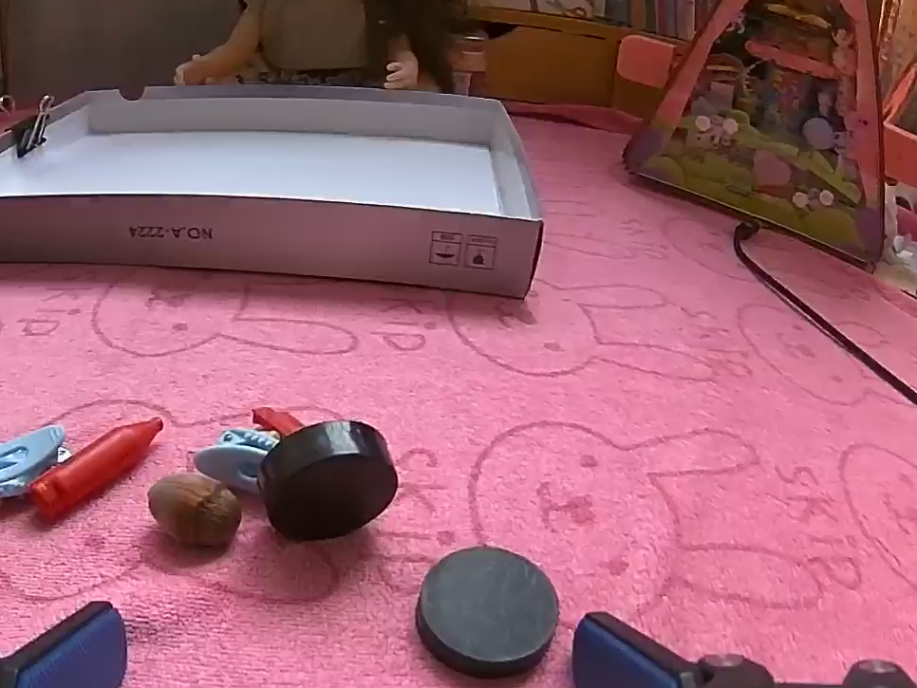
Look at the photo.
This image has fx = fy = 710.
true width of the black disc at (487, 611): 3 cm
